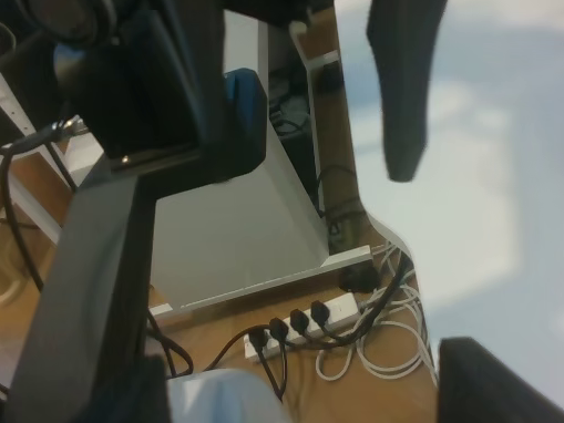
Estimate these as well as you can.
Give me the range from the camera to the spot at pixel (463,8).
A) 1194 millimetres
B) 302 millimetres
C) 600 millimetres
C
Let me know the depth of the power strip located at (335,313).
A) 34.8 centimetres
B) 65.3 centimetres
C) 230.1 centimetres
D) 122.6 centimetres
D
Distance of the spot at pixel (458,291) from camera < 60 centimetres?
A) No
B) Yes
B
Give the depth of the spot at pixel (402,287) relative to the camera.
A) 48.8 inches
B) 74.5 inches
A
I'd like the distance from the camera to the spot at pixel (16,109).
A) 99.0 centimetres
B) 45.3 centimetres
A
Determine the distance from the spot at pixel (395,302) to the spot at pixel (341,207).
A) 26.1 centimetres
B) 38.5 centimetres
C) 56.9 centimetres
A
